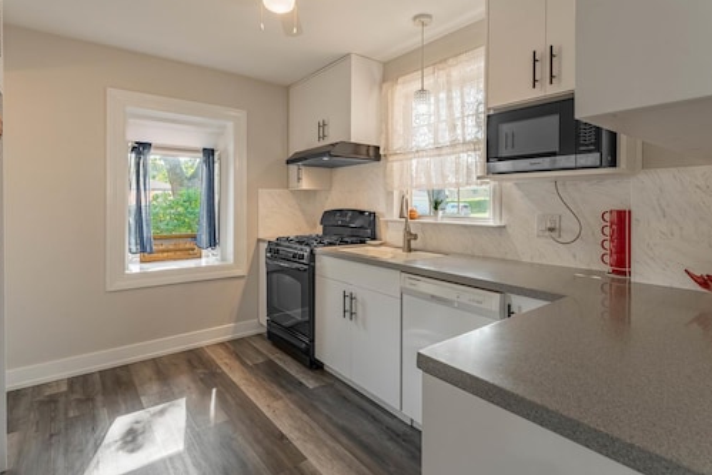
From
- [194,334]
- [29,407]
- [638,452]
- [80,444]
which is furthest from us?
[194,334]

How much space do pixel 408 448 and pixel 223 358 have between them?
5.71ft

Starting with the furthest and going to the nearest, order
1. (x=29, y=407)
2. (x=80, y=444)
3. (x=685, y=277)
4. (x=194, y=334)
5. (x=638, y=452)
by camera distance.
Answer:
1. (x=194, y=334)
2. (x=29, y=407)
3. (x=80, y=444)
4. (x=685, y=277)
5. (x=638, y=452)

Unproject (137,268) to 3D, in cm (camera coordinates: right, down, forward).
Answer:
(-184, 25, 332)

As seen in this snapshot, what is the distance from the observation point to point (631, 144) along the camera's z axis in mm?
1574

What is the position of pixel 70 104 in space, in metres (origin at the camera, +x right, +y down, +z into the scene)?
(-2.04, -0.96, 2.73)

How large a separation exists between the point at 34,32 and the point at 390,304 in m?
3.00

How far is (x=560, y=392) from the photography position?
65 cm

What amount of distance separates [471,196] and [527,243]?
0.52m

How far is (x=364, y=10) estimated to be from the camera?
224cm

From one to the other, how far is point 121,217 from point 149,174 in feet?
3.19

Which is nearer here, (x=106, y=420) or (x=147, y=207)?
(x=106, y=420)

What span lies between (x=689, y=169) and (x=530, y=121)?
26.4 inches

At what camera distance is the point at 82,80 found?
2.76 meters

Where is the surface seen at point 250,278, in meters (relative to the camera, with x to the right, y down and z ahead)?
(-0.99, 0.38, 3.67)

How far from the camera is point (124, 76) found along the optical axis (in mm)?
2923

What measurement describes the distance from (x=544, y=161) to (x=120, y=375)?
10.2ft

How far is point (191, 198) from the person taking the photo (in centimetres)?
419

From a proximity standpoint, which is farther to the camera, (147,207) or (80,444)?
(147,207)

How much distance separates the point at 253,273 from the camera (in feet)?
12.1

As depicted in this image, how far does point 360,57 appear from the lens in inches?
116

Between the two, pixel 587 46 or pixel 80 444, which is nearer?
pixel 587 46

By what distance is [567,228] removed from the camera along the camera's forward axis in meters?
2.02
